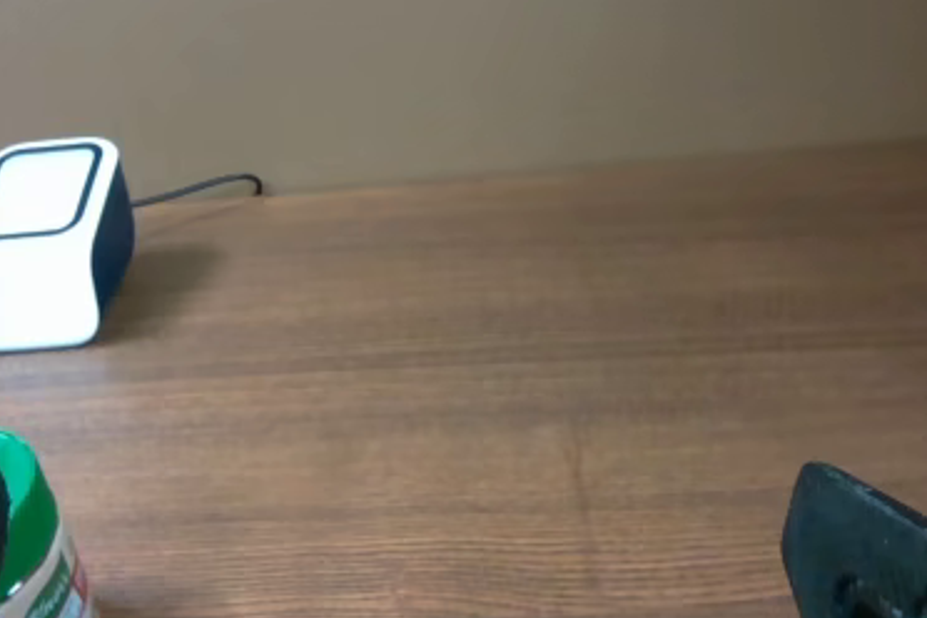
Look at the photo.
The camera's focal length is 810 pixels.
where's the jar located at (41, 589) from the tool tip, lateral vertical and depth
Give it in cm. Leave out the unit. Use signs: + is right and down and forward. [-11.0, +14.0, +10.3]
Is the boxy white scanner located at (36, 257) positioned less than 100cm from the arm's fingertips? yes
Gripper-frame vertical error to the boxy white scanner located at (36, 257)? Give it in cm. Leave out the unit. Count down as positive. +14.5
